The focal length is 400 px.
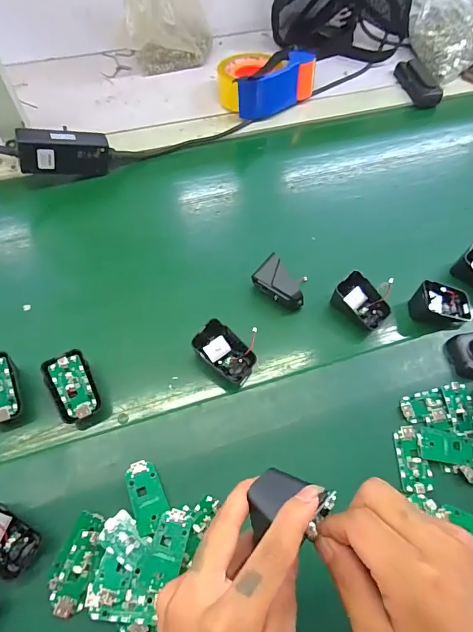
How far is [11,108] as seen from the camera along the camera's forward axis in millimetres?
510

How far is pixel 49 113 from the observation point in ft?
2.13

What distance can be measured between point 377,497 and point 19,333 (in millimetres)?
831

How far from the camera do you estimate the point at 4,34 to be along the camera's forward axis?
62.2 centimetres

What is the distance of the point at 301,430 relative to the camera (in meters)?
0.42

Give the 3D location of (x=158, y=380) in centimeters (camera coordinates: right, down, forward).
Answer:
(-20.4, 16.8, 104.0)

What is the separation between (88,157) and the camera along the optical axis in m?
0.55

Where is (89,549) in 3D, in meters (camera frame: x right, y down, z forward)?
(-0.131, 0.208, 0.354)

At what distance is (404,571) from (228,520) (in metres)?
0.10

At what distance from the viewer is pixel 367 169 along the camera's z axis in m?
0.62

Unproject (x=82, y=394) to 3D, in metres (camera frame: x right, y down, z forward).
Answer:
(-0.159, 0.081, 0.409)

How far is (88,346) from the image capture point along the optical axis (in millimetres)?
961

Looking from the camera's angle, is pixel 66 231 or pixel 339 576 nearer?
pixel 339 576

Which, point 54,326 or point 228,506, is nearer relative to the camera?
point 228,506

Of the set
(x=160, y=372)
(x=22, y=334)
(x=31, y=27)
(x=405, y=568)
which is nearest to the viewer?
(x=405, y=568)

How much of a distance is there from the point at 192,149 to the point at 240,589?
604mm

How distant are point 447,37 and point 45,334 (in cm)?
98.4

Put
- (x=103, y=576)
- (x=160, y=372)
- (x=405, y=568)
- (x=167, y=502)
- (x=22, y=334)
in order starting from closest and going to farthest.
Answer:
(x=405, y=568) < (x=103, y=576) < (x=167, y=502) < (x=22, y=334) < (x=160, y=372)

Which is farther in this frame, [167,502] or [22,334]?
[22,334]

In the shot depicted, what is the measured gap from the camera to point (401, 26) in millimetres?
751

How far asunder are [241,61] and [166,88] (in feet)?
0.45

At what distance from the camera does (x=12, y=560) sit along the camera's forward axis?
0.34m

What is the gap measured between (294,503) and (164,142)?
561 millimetres
